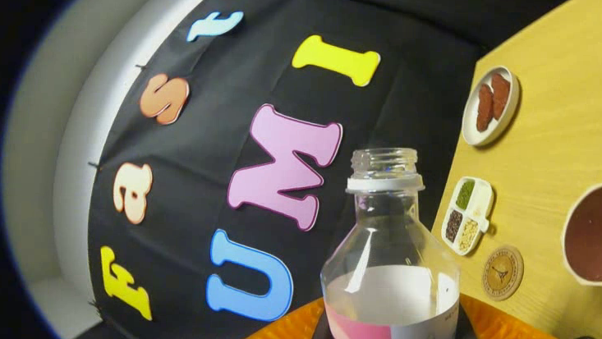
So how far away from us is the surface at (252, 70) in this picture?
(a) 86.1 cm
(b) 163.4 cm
(a) 86.1 cm
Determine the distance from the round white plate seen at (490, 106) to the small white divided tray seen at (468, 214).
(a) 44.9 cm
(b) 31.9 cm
(b) 31.9 cm
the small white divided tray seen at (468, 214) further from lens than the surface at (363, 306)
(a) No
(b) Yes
(b) Yes
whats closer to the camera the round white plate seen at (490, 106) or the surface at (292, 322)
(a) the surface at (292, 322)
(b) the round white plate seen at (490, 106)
(a) the surface at (292, 322)
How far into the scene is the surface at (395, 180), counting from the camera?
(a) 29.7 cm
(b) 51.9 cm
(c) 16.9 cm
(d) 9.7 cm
(d) 9.7 cm
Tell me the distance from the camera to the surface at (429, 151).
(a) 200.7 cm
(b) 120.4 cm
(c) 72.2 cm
(c) 72.2 cm
